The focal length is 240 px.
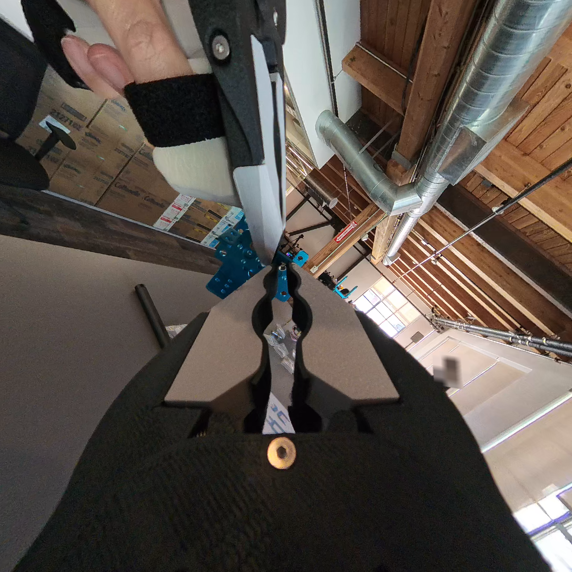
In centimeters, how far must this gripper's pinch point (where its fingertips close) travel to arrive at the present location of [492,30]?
202.0

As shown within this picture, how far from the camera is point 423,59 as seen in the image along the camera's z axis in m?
1.790

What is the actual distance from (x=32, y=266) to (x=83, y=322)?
0.097 metres

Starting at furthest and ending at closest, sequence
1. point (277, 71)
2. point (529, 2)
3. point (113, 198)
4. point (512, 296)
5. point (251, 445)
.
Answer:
1. point (512, 296)
2. point (113, 198)
3. point (529, 2)
4. point (277, 71)
5. point (251, 445)

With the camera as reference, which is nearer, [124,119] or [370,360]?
[370,360]

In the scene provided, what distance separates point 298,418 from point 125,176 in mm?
2924

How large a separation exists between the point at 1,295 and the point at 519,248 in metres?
4.488

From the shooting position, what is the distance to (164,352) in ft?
0.257

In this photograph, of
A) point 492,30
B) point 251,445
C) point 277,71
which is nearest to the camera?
point 251,445

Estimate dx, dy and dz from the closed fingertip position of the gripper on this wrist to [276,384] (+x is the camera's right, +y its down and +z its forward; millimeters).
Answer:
(-21, 241, 403)

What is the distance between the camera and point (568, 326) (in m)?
3.750

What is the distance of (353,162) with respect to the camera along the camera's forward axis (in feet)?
10.941

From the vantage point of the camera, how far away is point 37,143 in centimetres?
183.4

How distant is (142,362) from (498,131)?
2.488 meters

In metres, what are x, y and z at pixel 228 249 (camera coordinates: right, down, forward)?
(-0.035, -0.023, 0.148)

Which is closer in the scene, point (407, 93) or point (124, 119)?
point (124, 119)

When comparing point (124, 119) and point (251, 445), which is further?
point (124, 119)

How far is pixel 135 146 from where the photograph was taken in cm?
228.2

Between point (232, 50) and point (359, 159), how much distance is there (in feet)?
12.240

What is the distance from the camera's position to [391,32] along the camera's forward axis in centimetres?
249.7

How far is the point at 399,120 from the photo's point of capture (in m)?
3.373

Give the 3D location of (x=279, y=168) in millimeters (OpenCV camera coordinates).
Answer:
(-3, -67, 137)

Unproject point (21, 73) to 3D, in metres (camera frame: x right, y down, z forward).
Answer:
(-1.537, -1.234, 1.393)

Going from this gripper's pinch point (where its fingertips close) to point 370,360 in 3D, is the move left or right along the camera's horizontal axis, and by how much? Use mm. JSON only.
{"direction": "right", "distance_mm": 28}

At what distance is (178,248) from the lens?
131.25 inches

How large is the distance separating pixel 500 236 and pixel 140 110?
4.350 metres

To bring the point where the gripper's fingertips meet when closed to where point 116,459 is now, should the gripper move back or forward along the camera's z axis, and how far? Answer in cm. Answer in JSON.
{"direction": "back", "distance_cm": 10.0}
